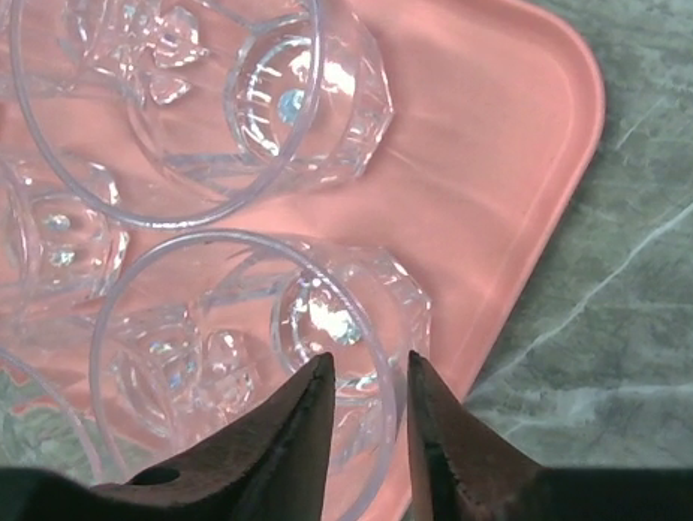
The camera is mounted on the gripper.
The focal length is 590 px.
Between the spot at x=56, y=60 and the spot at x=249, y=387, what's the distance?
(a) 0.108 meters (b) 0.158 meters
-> (b) 0.158 meters
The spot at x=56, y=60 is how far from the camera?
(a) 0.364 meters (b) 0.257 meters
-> (b) 0.257 meters
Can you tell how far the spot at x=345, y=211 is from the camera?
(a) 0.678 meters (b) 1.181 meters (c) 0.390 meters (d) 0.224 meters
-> (d) 0.224 meters
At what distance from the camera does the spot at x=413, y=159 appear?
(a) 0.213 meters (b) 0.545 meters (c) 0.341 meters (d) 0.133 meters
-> (a) 0.213 meters
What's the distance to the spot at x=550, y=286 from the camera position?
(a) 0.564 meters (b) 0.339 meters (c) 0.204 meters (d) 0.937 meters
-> (c) 0.204 meters
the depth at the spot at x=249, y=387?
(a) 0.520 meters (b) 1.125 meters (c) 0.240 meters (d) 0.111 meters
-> (c) 0.240 meters
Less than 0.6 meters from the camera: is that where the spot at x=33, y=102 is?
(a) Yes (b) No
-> (a) Yes
